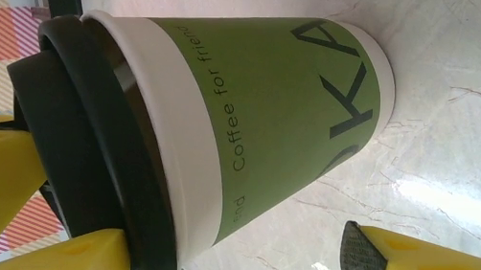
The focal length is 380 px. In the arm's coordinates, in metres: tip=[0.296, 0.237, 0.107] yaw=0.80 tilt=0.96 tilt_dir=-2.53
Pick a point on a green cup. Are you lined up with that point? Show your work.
Green cup: at (273, 113)
Where the gripper would land if lowered straight down: (439, 148)
Error right in the picture: about -0.014 m
Error up in the picture: about 0.026 m
Picture right, in the arm's axes = (cos(yaw), sin(yaw)) = (cos(0.80), sin(0.80)) = (0.697, 0.717)
Picture up, in the arm's axes = (-sin(yaw), cos(yaw)) = (-0.717, 0.697)
Move = error right * picture right + error up * picture up = -0.014 * (0.697, 0.717) + 0.026 * (-0.717, 0.697) = (-0.028, 0.008) m
Target = tip + move = (0.296, 0.237) + (-0.028, 0.008) = (0.268, 0.245) m
Distance to move = sqrt((-0.028)^2 + 0.008^2) = 0.029 m
Lined up (within 0.02 m)? 0.029 >= 0.02, so no
